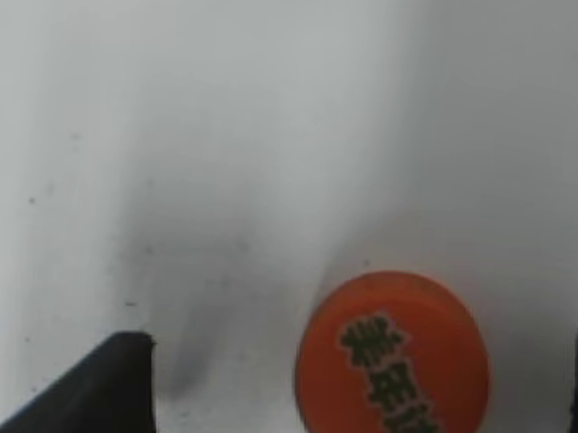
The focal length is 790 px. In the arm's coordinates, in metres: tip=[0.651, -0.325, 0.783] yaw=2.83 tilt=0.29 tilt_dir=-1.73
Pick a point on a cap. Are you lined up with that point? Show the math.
Cap: at (395, 372)
Spot straight below the gripper: (366, 391)
Gap right in the picture ≈ 0.004 m
Gap up in the picture ≈ 0.007 m
Picture right, in the arm's axes = (cos(yaw), sin(yaw)) = (cos(2.83), sin(2.83)) = (-0.952, 0.307)
Picture up, in the arm's axes = (-sin(yaw), cos(yaw)) = (-0.307, -0.952)
Move = gap right × picture right + gap up × picture up = 0.004 × (-0.952, 0.307) + 0.007 × (-0.307, -0.952) = (-0.006, -0.005) m
Target = tip + move = (0.651, -0.325) + (-0.006, -0.005) = (0.645, -0.330) m
Distance to move = √((-0.006)² + (-0.005)²) = 0.008 m
Lined up (within 0.02 m)? 0.008 < 0.02, so yes
